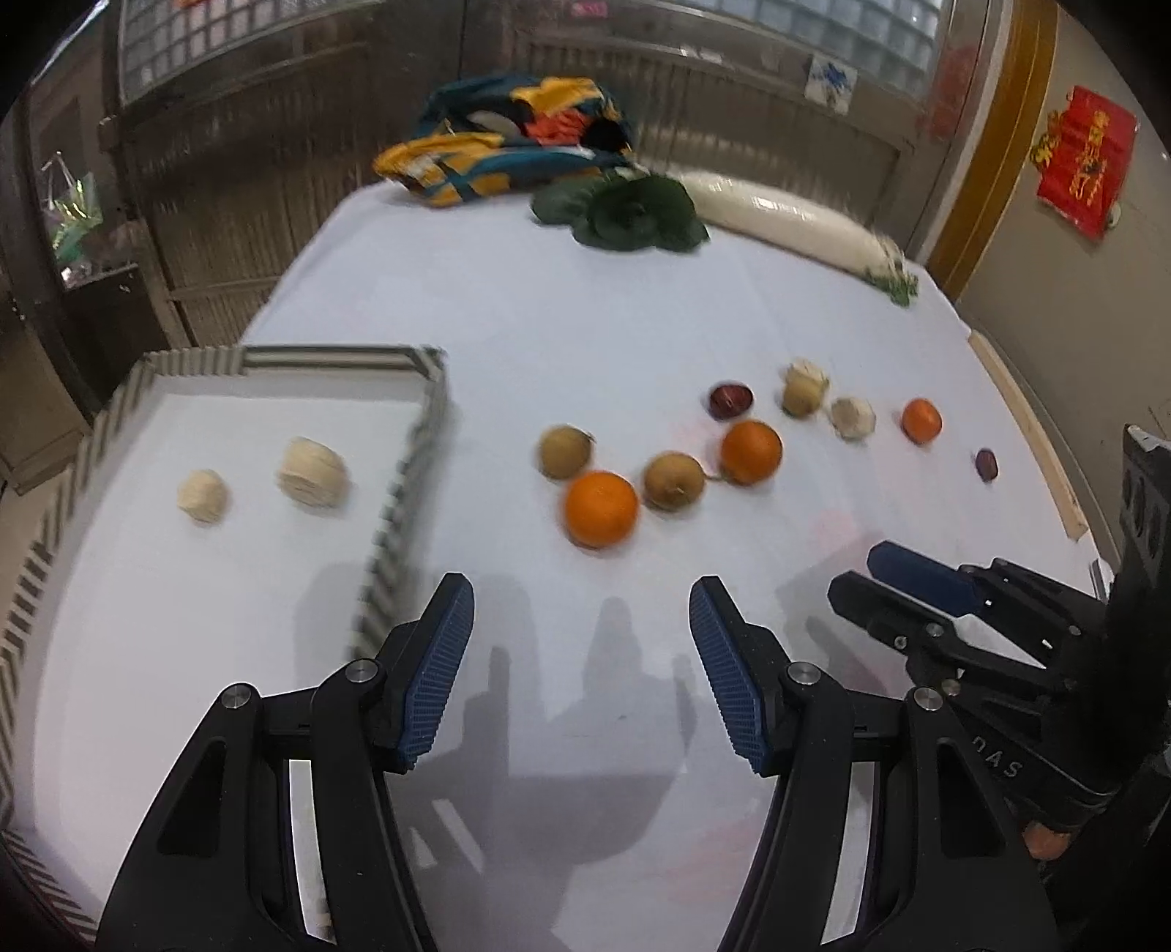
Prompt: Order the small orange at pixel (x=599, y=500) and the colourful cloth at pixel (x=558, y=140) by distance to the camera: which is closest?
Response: the small orange

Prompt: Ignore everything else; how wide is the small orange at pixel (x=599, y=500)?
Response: 30 mm

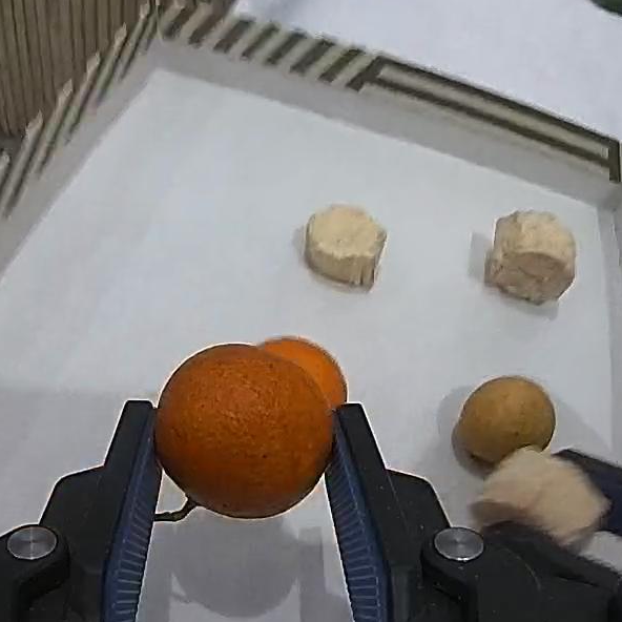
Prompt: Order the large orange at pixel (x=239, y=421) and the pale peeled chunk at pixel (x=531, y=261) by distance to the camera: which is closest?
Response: the large orange

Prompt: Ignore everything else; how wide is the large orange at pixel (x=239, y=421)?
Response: 30 mm

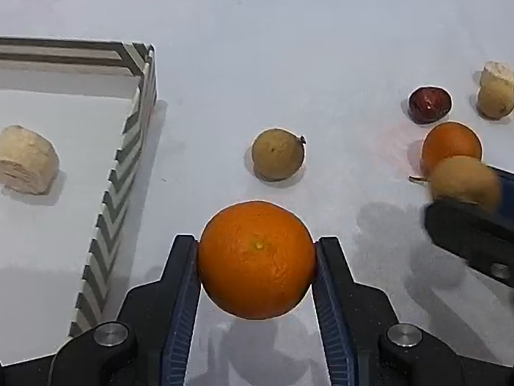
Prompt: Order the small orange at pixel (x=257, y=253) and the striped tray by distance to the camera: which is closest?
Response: the small orange

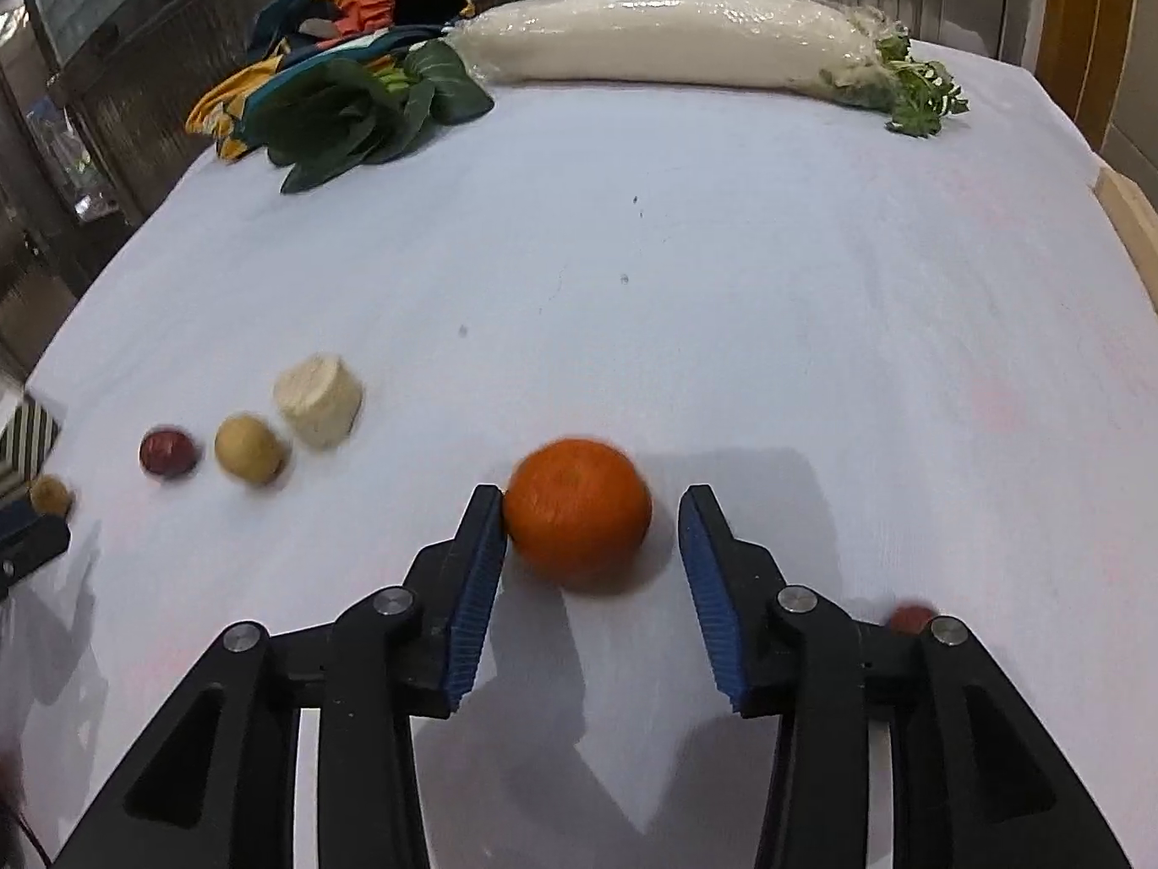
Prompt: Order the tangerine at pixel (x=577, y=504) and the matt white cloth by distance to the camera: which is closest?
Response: the tangerine

